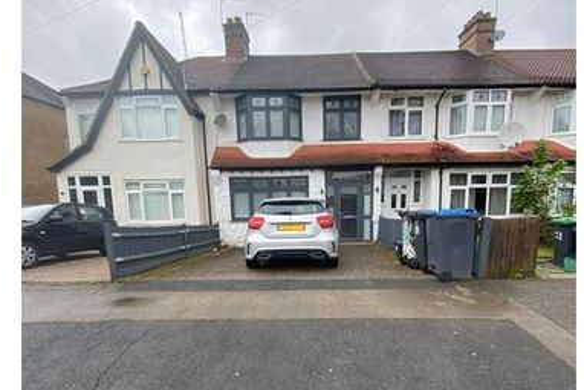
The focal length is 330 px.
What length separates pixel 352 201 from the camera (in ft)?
36.6

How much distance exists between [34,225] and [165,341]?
6059 millimetres

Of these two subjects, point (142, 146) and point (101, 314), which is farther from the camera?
point (142, 146)

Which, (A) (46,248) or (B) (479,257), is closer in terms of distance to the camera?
(B) (479,257)

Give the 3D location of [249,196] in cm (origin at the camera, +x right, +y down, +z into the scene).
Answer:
(-142, 9, 1124)

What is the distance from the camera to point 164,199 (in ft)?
39.2

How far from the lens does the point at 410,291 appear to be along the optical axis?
499 centimetres

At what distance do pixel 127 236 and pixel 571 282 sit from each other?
8031mm

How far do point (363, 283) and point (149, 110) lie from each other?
995 cm

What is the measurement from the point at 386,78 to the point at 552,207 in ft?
22.5

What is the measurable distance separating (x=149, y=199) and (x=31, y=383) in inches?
385

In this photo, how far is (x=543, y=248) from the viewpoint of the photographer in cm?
850

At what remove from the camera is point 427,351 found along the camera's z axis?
3036 millimetres

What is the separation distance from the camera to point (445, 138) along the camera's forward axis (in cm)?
1195

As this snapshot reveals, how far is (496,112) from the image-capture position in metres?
11.7

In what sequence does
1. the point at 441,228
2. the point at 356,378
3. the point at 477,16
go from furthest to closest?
the point at 477,16
the point at 441,228
the point at 356,378

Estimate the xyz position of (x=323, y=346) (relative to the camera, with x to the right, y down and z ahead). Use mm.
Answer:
(318, 1534, 3160)

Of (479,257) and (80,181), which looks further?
(80,181)

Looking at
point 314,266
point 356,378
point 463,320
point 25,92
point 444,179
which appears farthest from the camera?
point 25,92

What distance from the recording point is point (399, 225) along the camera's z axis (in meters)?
9.34

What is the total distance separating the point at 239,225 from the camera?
11.1 metres

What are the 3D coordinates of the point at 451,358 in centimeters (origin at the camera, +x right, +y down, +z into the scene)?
(150, 154, 290)

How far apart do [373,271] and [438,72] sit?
9686 mm
